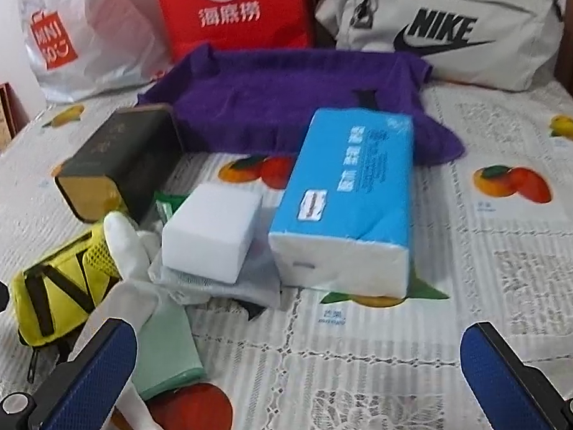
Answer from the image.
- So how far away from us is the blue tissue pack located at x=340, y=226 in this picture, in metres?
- ~0.229 m
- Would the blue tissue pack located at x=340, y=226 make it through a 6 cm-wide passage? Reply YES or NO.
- NO
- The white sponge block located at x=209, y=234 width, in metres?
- ~0.054 m
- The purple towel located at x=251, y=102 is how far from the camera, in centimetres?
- ~46.9 cm
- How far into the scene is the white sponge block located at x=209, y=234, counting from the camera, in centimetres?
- ~22.8 cm
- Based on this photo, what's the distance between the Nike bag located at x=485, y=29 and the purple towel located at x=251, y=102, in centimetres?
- ~33.1 cm
